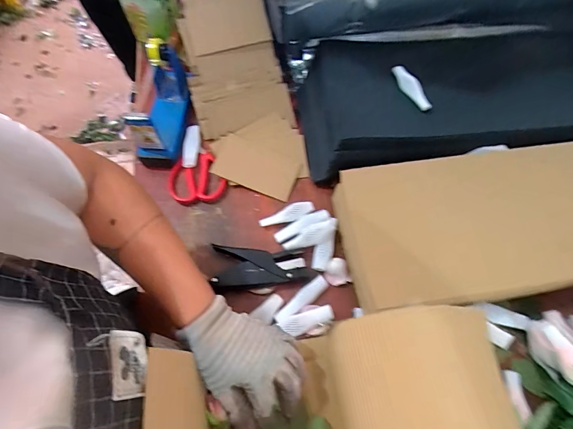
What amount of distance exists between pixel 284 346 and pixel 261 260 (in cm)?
16.6

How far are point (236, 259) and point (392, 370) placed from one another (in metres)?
0.29

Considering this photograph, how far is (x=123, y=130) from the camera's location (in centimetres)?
157.9

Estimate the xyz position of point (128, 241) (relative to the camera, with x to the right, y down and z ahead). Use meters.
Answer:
(-0.158, 0.027, 0.331)

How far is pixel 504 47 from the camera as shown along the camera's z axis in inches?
22.57

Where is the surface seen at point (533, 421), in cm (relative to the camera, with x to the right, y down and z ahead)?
(29.5, 24.7, 39.5)

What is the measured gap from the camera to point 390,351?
28.4 centimetres

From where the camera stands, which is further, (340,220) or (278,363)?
(340,220)

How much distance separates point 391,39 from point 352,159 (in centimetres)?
24.3

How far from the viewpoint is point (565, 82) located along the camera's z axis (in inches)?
21.61

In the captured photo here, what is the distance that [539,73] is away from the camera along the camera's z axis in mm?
555

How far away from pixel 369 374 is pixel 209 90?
1.686 feet

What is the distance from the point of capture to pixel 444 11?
1.828ft

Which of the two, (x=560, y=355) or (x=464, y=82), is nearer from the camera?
(x=560, y=355)

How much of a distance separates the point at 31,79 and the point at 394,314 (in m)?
2.24

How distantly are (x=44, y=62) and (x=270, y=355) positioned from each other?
7.187 ft

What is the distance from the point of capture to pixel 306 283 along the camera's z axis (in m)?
0.50

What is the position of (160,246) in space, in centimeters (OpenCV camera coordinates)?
(-13.0, 3.3, 34.2)

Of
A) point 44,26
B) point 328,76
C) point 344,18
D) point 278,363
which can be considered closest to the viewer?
point 278,363

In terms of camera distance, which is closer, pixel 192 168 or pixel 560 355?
pixel 560 355

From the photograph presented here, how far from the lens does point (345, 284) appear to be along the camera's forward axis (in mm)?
498

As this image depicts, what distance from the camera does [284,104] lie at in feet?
1.97

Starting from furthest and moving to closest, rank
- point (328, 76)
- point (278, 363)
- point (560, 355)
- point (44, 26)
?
point (44, 26) > point (328, 76) > point (560, 355) > point (278, 363)
